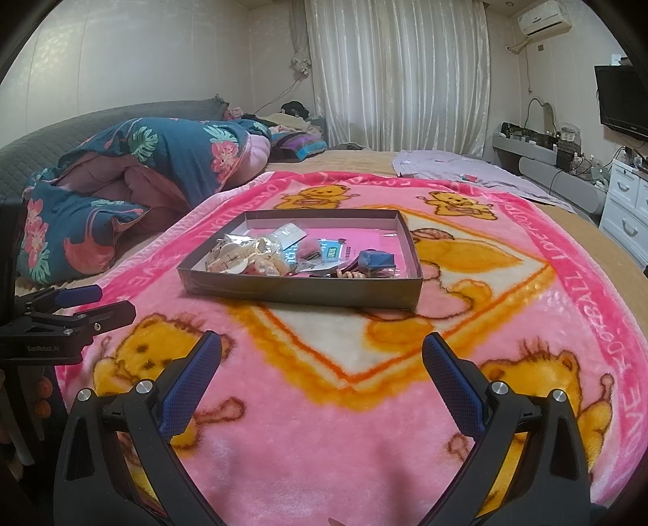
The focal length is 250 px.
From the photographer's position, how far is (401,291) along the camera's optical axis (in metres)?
0.249

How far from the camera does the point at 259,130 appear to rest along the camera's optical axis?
110.8 centimetres

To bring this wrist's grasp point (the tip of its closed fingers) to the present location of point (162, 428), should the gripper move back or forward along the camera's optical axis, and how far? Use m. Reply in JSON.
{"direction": "back", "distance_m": 0.078}

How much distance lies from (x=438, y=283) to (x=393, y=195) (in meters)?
0.395

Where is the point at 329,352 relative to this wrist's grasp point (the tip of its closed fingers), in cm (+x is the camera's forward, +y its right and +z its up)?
(8.4, 0.6, -4.2)

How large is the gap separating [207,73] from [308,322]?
2643 mm

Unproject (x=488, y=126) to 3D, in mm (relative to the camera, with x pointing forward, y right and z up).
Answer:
(2072, 1944, 1621)

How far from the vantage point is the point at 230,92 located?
6.801 ft

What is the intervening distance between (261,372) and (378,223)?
0.339 meters

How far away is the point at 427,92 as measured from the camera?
2044 millimetres

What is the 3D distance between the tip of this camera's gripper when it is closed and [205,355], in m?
0.063

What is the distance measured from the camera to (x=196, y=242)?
1.518 feet

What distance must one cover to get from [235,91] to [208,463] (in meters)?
3.041

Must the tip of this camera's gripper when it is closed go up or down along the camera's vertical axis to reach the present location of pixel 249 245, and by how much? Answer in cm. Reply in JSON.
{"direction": "up", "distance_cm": 6.3}

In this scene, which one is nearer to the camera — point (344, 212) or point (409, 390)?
point (409, 390)

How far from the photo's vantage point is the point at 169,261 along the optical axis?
39.9 cm

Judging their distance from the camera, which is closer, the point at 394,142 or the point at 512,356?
the point at 512,356

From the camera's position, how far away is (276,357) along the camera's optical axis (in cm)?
20.8

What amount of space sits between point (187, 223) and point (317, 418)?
54.6 centimetres

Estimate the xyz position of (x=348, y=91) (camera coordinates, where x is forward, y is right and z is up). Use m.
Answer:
(2.264, 0.304, 1.939)

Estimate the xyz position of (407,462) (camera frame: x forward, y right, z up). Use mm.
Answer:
(120, 58, -132)

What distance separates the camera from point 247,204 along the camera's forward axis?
24.49 inches

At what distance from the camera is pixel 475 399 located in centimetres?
6.0

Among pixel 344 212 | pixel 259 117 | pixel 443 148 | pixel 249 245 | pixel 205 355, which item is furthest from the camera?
pixel 443 148

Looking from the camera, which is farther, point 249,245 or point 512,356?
point 249,245

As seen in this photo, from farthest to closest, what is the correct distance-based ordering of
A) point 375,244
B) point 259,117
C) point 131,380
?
point 259,117, point 375,244, point 131,380

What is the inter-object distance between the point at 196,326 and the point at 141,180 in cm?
56.2
